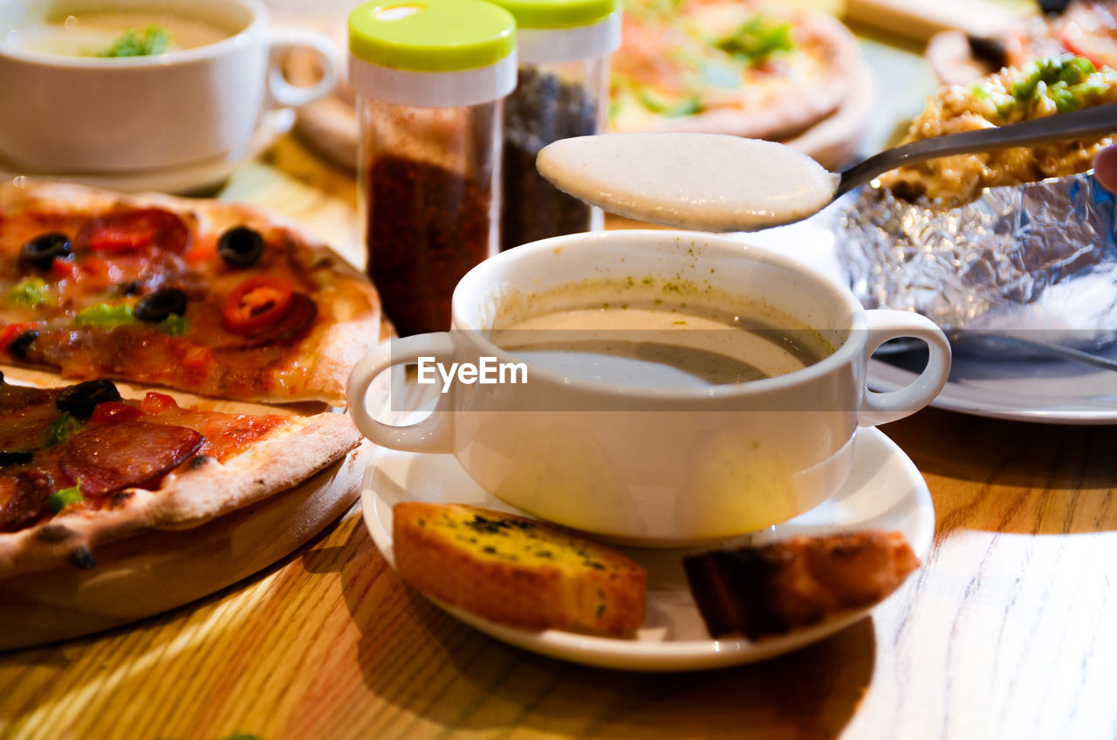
Question: Range to the creamy soup on spoon at (690, 178)? (in centimetres) Format: JSON
Answer: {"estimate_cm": 43.1}

Question: Checking: how far is the green herb garnish in cup at (140, 43) from my camera right now? (in centimetres) Format: JSON
Answer: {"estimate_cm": 62.0}

Question: which one is more distant the toasted bread slice at (515, 569) or the surface at (428, 137)
Format: JSON
Answer: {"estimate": "surface at (428, 137)"}

Question: Distance of the creamy soup in bowl at (116, 34) from camera < 30cm? Format: JSON
Answer: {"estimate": false}

Question: Find the distance between the white cup of soup at (653, 382) and the camera. (in centimetres) Format: JSON
Answer: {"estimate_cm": 42.0}

Question: Would the surface at (627, 278) be more than 20cm from the camera in this shot? Format: JSON
Answer: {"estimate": true}

Question: How far does the white plate at (669, 595) lie from the point of view of this shot? (in centimetres) Format: JSON
Answer: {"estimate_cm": 38.4}

